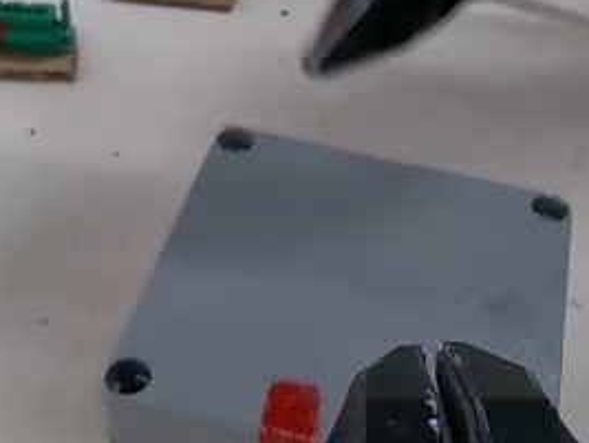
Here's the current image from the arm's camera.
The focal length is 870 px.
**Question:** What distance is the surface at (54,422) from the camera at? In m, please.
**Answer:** roughly 0.195m

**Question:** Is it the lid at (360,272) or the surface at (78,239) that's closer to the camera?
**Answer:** the lid at (360,272)

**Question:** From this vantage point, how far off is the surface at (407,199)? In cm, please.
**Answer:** roughly 17.2cm

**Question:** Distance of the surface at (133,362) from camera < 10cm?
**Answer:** no

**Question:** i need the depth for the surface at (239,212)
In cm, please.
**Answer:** roughly 16.7cm

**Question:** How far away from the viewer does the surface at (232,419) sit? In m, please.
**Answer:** roughly 0.136m

